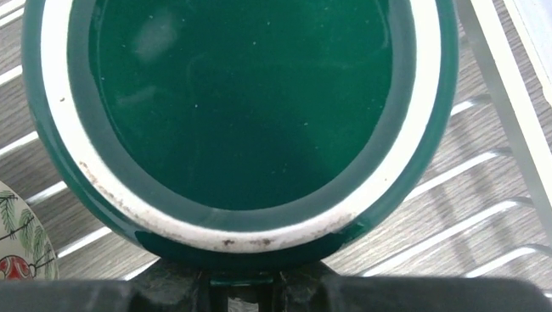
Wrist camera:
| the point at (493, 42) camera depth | 5.3 in |
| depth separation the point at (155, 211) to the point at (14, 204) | 2.2 in |
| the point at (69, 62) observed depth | 3.1 in |
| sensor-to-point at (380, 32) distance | 3.4 in |
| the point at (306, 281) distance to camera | 3.0 in |
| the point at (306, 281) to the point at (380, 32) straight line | 2.3 in |
